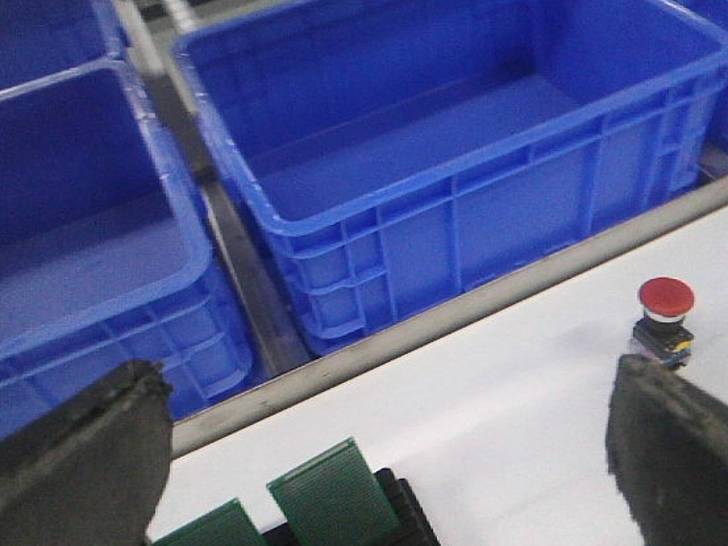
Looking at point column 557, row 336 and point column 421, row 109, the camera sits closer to point column 557, row 336.
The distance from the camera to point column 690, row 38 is 0.56 m.
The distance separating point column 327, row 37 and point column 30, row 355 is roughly 0.44 m.
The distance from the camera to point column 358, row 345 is 0.55 m.
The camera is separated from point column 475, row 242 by 0.55 m.
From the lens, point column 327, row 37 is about 0.69 m away.
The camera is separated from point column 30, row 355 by 0.42 m.
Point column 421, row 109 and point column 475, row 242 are 0.29 m apart.
